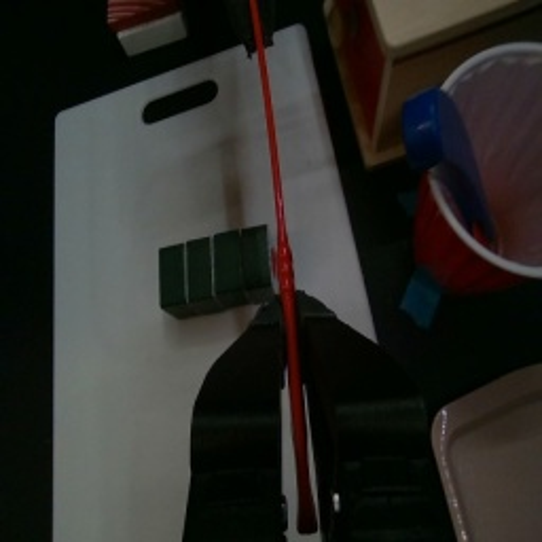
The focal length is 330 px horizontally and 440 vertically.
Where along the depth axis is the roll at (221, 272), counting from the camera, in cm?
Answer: It's roughly 22.8 centimeters from the lens.
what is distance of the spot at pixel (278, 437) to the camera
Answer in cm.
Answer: About 7.1 centimeters from the camera.
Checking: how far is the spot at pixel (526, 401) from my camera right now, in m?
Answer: That's 0.213 meters.
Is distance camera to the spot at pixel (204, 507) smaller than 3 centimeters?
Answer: no
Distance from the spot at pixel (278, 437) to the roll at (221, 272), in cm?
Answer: About 16.3 centimeters.
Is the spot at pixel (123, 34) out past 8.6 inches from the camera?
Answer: yes
